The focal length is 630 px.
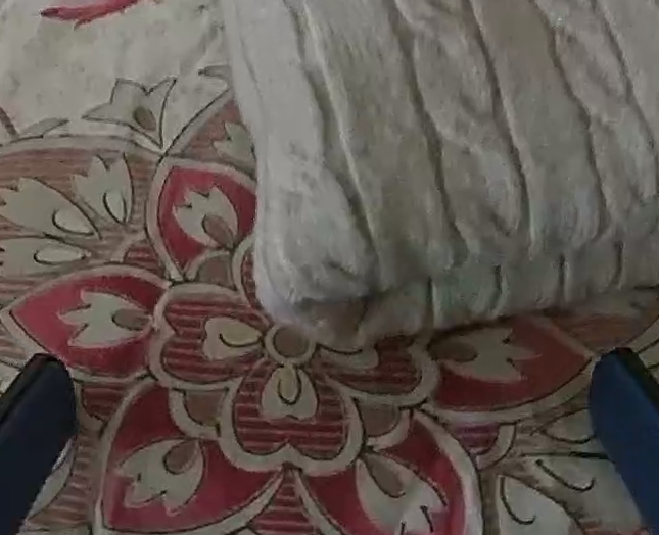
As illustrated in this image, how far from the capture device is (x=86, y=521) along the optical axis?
0.346 feet

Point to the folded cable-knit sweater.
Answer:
(563, 73)

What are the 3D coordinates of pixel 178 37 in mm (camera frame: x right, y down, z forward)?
(-44, -66, 170)

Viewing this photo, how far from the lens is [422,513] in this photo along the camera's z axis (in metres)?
0.108

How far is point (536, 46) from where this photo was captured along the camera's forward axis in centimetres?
10.0

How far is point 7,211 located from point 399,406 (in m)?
0.103

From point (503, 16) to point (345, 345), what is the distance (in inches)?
2.60

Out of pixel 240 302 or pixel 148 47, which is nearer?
pixel 240 302

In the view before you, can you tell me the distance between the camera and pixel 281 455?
0.113m

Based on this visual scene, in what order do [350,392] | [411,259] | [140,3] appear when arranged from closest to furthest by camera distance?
[411,259] < [350,392] < [140,3]

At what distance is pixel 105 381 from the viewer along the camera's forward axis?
12.0 centimetres

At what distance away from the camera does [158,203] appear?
0.464 ft

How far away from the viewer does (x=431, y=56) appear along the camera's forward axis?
97 mm

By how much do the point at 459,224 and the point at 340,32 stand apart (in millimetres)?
37

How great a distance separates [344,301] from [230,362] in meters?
0.033

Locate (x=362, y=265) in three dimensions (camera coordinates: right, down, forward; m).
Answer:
(0.005, 0.000, 0.093)

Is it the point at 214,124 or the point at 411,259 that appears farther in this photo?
the point at 214,124

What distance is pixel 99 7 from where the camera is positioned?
17.9 centimetres
